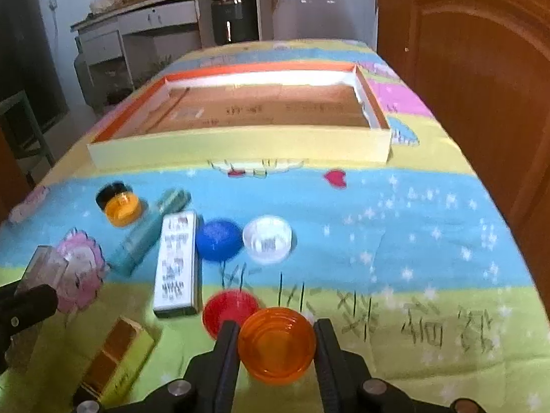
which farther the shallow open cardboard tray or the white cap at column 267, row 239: shallow open cardboard tray
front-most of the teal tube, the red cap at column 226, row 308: red cap
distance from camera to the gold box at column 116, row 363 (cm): 13
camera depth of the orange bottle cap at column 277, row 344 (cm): 11
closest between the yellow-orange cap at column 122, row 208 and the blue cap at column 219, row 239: blue cap
